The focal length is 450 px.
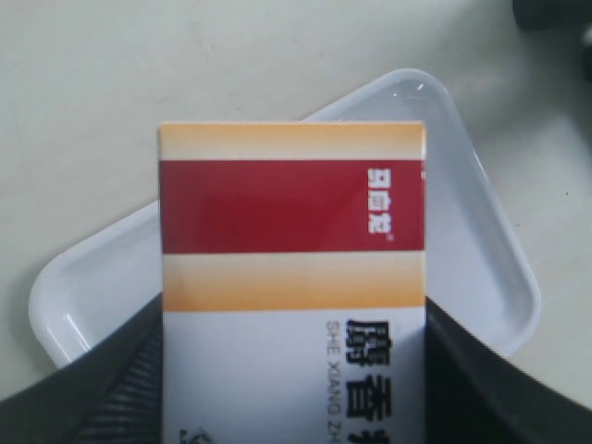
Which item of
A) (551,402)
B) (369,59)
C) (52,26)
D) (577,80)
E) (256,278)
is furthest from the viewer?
(577,80)

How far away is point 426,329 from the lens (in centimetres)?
9.7

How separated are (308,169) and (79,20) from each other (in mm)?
197

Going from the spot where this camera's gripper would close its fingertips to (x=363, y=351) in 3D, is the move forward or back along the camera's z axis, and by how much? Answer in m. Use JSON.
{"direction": "back", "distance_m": 0.022}

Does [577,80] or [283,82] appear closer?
[283,82]

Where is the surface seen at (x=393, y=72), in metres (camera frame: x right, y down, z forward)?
(0.059, -0.076, 0.271)

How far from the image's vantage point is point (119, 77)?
24.1 cm

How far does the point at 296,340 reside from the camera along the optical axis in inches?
3.82

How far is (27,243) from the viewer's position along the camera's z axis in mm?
235

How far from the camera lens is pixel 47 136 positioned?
0.234m

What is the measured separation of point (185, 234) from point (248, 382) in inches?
1.33

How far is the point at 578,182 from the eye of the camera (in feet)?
1.031

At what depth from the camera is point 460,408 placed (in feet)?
0.259

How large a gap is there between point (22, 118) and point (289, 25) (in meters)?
0.149

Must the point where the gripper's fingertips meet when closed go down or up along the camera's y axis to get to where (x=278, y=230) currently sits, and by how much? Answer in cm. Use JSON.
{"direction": "up", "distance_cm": 2.6}

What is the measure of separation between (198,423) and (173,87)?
0.192 m

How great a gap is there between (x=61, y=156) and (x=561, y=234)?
315 mm

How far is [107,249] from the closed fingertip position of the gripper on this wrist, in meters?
0.155

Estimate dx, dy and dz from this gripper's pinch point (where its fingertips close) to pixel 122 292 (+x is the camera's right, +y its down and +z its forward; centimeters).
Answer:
(-9.4, 1.7, 12.6)

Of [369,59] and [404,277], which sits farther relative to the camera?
[369,59]

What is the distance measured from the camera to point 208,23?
0.250 m

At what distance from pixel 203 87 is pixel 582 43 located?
253 mm

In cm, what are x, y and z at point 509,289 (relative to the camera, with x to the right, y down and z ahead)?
(14.2, 5.8, 30.4)

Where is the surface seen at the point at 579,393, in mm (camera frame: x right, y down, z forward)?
(201, 136, 324)

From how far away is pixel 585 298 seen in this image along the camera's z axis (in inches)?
12.64

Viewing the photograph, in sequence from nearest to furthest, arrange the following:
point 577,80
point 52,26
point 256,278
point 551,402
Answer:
1. point 551,402
2. point 256,278
3. point 52,26
4. point 577,80

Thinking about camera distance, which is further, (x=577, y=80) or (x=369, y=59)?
(x=577, y=80)
